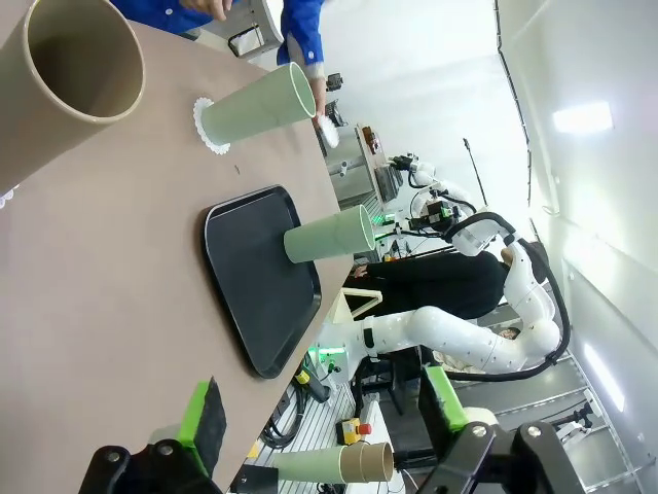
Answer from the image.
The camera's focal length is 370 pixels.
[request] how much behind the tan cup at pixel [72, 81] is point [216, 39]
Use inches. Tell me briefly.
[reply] With the tan cup at pixel [72, 81] set to zero depth, point [216, 39] sits at 89.0 inches.
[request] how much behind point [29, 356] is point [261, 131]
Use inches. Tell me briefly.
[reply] With point [29, 356] set to zero depth, point [261, 131] sits at 12.7 inches.
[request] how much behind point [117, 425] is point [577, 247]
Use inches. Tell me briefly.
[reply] With point [117, 425] set to zero depth, point [577, 247] sits at 114.8 inches.
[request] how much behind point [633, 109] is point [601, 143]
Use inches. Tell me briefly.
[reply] With point [633, 109] set to zero depth, point [601, 143] sits at 21.8 inches.
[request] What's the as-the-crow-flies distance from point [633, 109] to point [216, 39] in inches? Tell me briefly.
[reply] A straight line from point [633, 109] to point [216, 39] would be 119.4 inches long.
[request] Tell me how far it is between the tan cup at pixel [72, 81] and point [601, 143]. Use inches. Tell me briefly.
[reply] A string stretched from the tan cup at pixel [72, 81] to point [601, 143] would measure 125.9 inches.
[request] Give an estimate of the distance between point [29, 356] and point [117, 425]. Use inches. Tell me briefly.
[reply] A string stretched from point [29, 356] to point [117, 425] would measure 4.1 inches.
